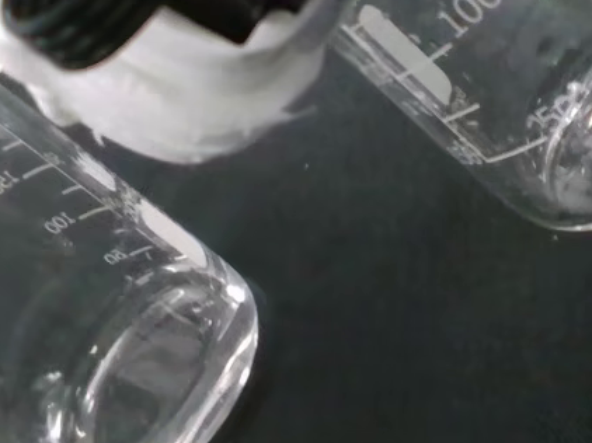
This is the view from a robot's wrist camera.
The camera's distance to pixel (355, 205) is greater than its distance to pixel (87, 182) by 3.6 centimeters.
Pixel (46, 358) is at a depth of 17.9 centimeters.
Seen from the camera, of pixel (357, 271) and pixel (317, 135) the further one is pixel (317, 135).
